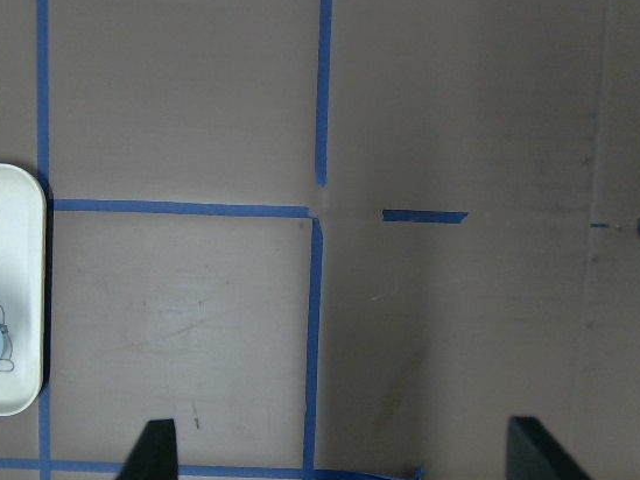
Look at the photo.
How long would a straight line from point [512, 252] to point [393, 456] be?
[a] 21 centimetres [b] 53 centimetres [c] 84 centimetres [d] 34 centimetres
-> [a]
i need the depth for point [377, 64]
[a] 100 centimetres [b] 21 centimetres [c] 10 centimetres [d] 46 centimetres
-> [d]
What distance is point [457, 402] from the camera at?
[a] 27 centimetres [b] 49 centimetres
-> [b]
